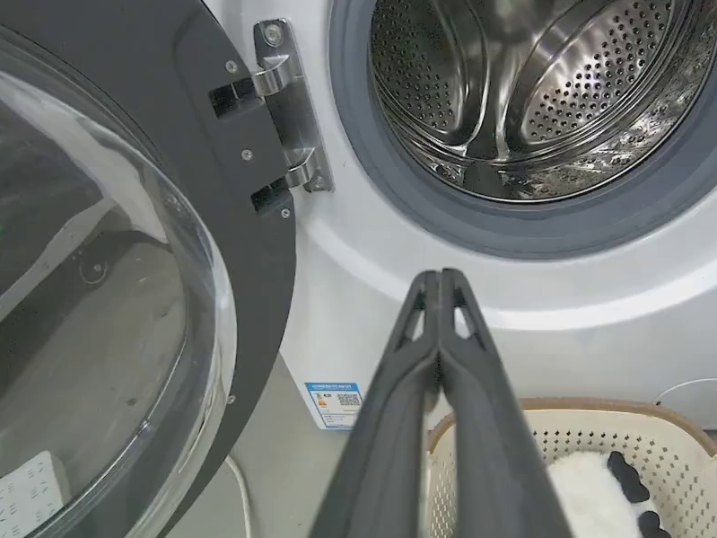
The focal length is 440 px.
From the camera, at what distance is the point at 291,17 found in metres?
0.373

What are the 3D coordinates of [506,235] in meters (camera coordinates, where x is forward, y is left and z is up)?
(0.448, -0.154, 0.036)

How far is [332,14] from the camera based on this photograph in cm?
36.2

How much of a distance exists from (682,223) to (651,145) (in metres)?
0.089

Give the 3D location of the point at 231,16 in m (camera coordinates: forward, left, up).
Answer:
(0.374, 0.099, 0.201)

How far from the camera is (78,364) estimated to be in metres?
0.353

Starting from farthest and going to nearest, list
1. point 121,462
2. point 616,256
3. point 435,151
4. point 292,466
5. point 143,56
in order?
point 292,466 → point 435,151 → point 616,256 → point 121,462 → point 143,56

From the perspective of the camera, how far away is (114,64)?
28.9cm

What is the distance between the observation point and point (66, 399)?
1.176ft

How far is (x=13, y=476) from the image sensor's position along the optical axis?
0.358 metres

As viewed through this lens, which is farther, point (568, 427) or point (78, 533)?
point (568, 427)

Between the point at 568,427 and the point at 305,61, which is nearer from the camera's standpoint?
the point at 305,61

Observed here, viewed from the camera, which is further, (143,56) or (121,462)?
(121,462)

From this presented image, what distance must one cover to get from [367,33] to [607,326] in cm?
37.9

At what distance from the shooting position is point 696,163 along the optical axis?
1.166 feet

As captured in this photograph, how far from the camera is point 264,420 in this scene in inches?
30.36

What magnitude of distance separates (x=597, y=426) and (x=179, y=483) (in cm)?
44.4

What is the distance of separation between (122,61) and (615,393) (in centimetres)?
58.8

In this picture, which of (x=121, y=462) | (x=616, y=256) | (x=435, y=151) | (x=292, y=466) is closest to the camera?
(x=121, y=462)

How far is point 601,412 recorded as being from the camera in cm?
47.8

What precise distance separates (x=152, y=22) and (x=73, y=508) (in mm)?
348

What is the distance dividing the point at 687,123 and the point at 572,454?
0.388 metres

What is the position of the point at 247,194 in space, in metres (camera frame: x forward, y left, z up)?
(0.373, 0.087, 0.059)
